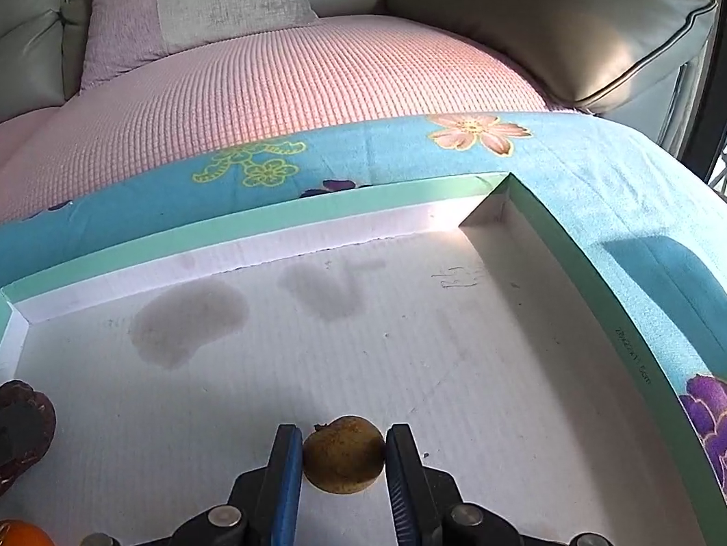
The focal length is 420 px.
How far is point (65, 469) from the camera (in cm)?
14.7
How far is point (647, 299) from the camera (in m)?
0.173
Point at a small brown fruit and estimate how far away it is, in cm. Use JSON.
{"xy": [342, 453], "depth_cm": 12.2}
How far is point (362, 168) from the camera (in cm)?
26.2
